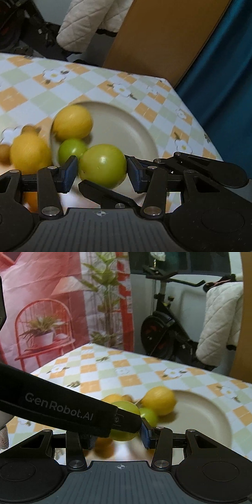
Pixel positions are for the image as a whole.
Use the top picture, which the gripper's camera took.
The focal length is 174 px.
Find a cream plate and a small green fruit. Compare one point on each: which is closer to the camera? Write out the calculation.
Cream plate: at (129, 129), depth ≈ 34.6 cm
Small green fruit: at (72, 150), depth ≈ 22.6 cm
Depths: 22.6 < 34.6
Closer: small green fruit
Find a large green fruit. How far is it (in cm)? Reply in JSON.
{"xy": [102, 165], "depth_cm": 14.8}
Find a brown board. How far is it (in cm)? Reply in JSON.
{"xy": [170, 15], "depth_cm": 50.2}
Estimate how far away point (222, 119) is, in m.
0.52
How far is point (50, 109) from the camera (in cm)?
32.3
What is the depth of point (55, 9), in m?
1.11
